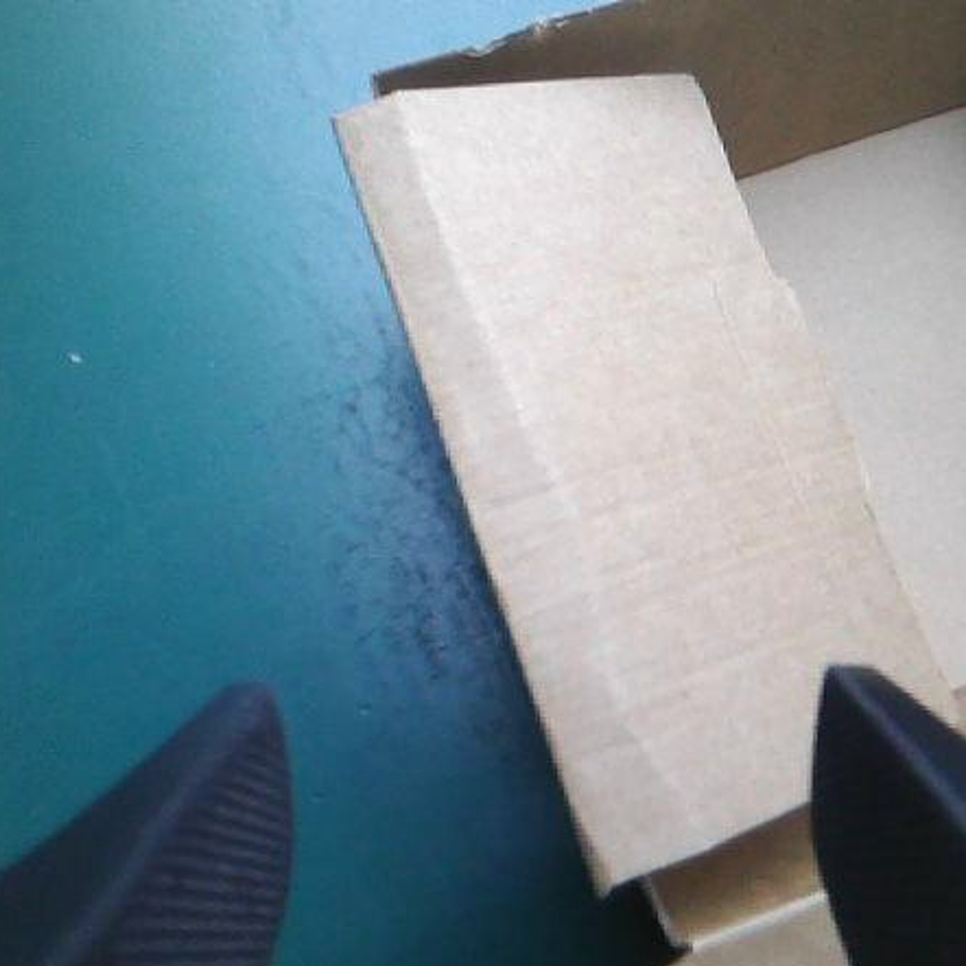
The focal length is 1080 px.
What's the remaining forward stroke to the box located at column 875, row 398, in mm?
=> About 217 millimetres.
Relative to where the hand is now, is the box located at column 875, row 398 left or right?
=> Right.
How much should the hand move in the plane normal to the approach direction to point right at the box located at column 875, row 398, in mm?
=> 104 millimetres to the right and 25 millimetres down.
